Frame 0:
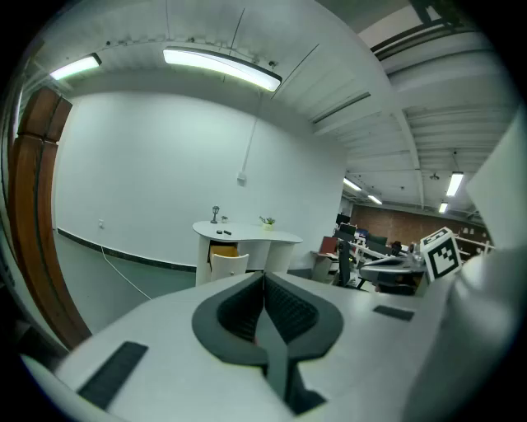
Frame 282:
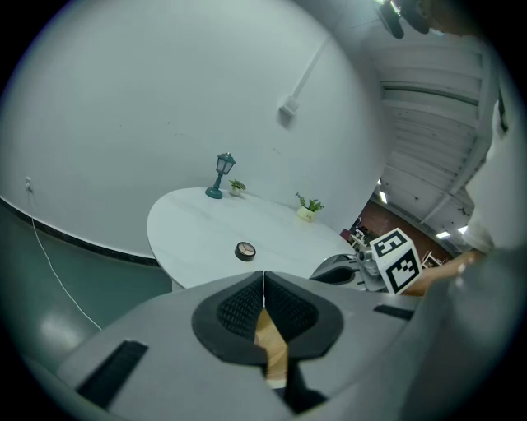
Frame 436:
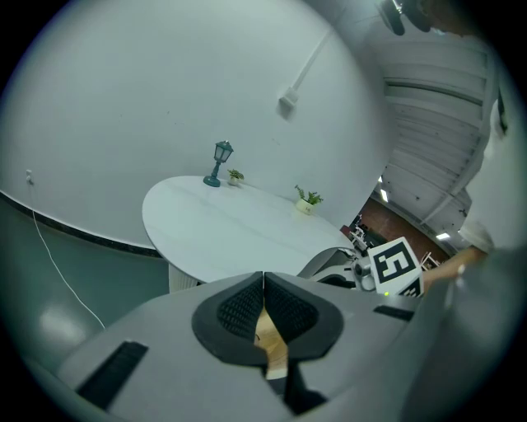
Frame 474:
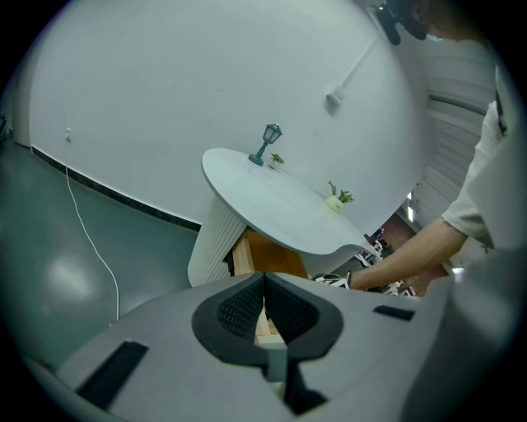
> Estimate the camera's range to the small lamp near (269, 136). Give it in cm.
47
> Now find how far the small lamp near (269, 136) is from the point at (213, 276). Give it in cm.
62
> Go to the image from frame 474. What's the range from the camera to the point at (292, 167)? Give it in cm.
78
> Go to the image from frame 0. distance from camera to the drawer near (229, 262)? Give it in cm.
77
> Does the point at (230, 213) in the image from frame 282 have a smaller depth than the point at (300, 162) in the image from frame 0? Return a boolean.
true
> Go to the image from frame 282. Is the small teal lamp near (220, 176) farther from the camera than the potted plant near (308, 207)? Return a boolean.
false
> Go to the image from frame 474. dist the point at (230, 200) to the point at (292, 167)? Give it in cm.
68
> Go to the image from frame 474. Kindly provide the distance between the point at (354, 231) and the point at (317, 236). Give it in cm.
70
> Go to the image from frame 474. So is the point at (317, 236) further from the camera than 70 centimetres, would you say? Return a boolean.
false
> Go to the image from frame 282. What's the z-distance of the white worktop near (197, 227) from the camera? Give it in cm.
30
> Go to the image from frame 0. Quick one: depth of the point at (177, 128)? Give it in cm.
114
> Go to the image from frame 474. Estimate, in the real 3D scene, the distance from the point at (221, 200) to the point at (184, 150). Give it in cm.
65
